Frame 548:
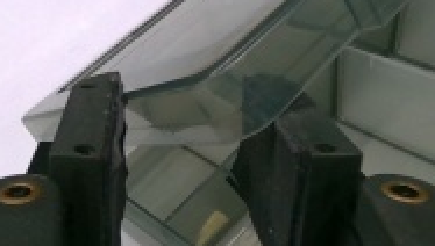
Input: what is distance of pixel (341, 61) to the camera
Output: It's roughly 200 millimetres from the lens.
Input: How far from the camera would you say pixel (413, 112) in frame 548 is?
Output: It's about 195 millimetres away.
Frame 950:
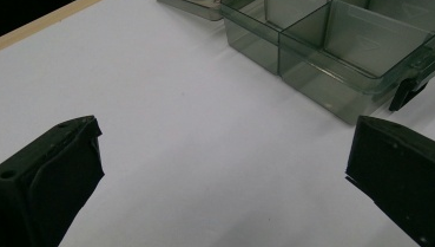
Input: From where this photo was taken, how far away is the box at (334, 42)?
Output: Somewhere near 193 millimetres.
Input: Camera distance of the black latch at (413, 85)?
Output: Roughly 142 millimetres from the viewpoint.
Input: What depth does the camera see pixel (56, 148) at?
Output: Depth: 67 millimetres.
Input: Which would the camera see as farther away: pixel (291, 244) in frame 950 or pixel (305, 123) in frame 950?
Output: I think pixel (305, 123) in frame 950.
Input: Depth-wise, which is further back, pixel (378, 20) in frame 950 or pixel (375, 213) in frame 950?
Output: Farther: pixel (378, 20) in frame 950
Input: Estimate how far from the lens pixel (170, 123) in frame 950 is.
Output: Approximately 188 millimetres.
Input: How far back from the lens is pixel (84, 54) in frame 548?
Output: About 282 millimetres.
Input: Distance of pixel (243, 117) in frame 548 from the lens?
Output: Around 91 millimetres.
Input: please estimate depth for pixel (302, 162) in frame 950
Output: It's 154 millimetres away.
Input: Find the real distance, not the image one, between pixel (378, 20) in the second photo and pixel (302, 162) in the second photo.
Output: Best guess: 98 millimetres.
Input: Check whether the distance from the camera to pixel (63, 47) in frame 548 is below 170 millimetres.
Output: No
